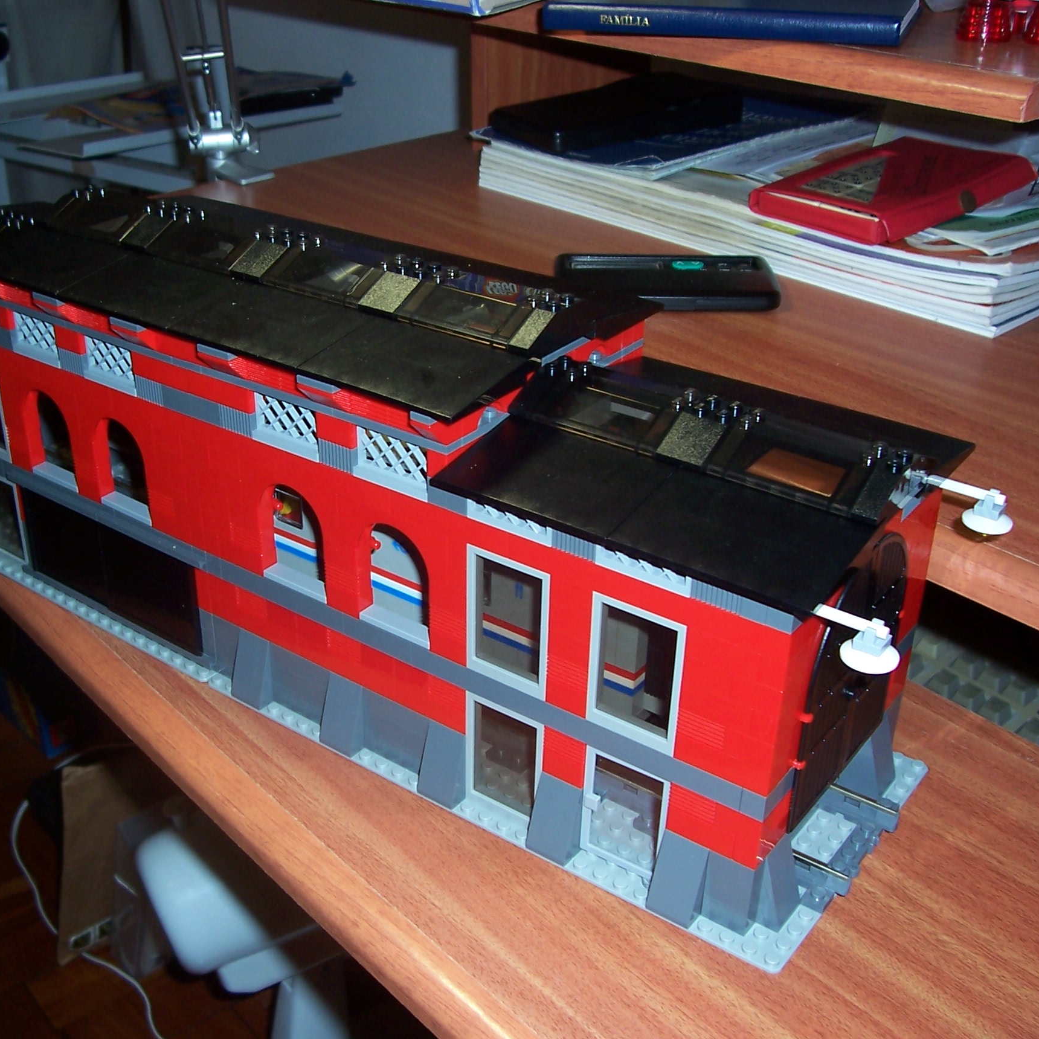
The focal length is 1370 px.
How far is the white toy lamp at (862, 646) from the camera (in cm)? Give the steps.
Opposite edges: (813, 609), (897, 666)
True size ~ 2.8 cm
Size in the image = sqrt((897 - 813)**2 + (666 - 609)**2) = 102 px
Depth = focal length * true size / size in the image = 1370 * 2.8 / 102 = 37.6 cm
